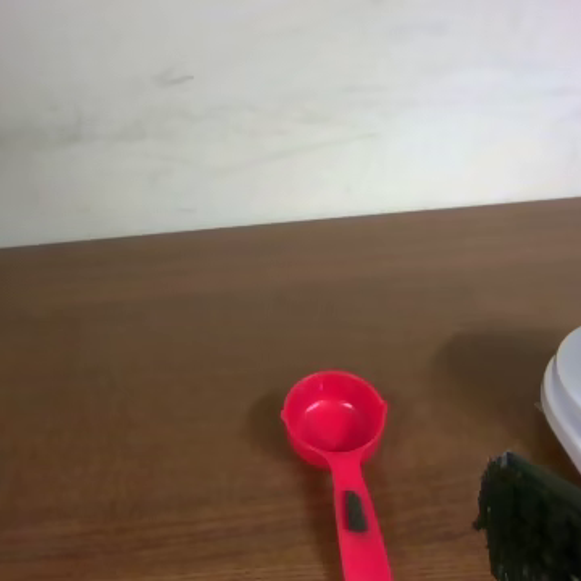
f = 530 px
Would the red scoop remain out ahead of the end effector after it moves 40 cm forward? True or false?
false
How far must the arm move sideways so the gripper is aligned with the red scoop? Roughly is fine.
5 cm to the right
